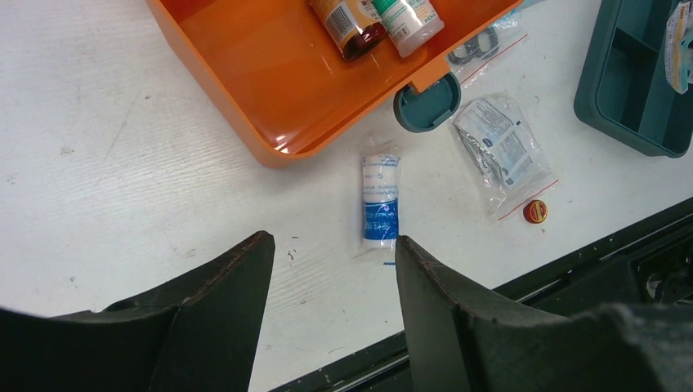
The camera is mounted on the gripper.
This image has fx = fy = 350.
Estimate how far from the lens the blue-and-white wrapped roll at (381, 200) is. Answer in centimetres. 31.0 centimetres.
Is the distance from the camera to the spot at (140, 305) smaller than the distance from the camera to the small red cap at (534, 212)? Yes.
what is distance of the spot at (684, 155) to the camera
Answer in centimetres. 45.6 centimetres.
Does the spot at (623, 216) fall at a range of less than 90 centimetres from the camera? Yes.
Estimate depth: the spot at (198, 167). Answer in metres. 0.293 metres.
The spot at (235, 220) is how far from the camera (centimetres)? 30.1 centimetres.
